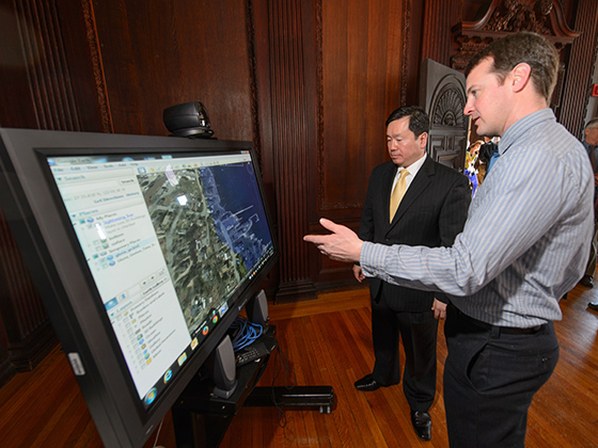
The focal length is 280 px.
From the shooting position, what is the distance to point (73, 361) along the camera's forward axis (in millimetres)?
474

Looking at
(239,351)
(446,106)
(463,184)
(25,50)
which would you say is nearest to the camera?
(239,351)

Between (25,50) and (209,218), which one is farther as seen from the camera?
(25,50)

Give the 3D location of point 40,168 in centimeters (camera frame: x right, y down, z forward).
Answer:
(-41, -9, 44)

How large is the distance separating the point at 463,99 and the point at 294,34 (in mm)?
1844

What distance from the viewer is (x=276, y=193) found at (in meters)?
2.88

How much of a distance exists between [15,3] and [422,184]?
9.95 ft

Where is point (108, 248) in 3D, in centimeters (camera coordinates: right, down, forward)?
(-36, 5, 53)

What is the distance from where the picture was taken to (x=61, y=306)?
17.8 inches

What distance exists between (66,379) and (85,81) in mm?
2389

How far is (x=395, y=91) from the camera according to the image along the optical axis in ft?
9.91

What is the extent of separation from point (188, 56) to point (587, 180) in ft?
9.36

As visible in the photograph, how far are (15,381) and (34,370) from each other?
0.37 feet

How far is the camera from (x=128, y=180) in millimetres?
604

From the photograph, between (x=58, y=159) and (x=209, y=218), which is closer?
(x=58, y=159)

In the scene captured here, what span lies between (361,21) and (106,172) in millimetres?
3084

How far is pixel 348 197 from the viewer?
3.16 meters

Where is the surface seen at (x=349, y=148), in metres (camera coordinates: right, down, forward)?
(0.54, -0.80, 3.04)

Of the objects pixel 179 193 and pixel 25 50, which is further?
pixel 25 50

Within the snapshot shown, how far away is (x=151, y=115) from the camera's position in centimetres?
258

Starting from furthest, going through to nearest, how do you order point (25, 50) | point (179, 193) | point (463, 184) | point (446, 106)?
1. point (446, 106)
2. point (25, 50)
3. point (463, 184)
4. point (179, 193)

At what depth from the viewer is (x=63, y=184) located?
1.55ft

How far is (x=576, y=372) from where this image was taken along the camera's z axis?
2.02 metres
